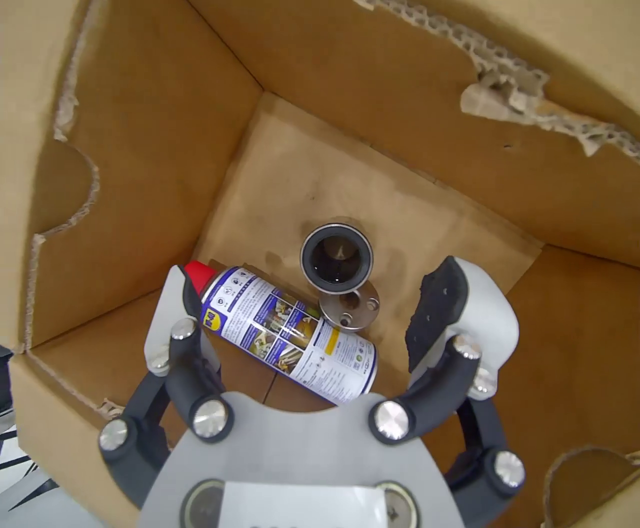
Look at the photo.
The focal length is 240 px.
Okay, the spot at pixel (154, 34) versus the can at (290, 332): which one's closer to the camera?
The spot at pixel (154, 34) is nearer the lens.
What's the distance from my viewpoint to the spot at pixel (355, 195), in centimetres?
I'd say 21.8 centimetres.
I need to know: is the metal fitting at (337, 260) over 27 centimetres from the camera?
Nope.
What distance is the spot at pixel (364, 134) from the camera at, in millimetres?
The depth is 190 millimetres.
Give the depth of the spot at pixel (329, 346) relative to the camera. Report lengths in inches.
Close to 7.7 inches.
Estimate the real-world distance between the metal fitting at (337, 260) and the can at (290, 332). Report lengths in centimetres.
~7.0 centimetres
